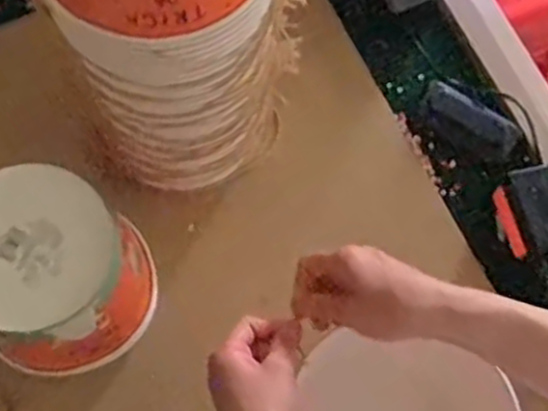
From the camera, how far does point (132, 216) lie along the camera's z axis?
0.682m

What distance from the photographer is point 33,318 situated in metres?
0.510

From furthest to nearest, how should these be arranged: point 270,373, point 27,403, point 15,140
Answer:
point 15,140
point 27,403
point 270,373

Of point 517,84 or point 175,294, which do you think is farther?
point 517,84

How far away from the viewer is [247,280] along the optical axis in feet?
2.270

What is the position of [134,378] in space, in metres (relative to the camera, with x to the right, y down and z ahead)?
(-0.123, 0.153, 0.633)

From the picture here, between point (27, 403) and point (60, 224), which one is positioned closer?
point (60, 224)

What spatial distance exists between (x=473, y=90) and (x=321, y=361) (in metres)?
0.314

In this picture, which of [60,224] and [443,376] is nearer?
[60,224]

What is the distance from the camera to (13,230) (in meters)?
0.534

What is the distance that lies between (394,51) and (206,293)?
12.40 inches

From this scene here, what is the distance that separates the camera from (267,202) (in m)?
0.702

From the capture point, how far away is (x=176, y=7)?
43.0cm

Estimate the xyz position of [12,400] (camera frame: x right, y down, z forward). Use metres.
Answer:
(-0.226, 0.169, 0.610)

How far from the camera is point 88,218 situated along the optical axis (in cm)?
54.1

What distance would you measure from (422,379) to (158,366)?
234 millimetres

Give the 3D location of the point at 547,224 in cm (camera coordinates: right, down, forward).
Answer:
(24.2, 1.7, 66.8)

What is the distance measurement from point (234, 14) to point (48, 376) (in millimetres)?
359

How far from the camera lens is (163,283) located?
2.196ft

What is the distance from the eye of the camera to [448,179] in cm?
73.5

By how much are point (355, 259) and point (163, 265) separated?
0.228 m

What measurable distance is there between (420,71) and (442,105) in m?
0.042

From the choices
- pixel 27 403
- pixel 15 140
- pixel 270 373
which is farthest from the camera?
pixel 15 140
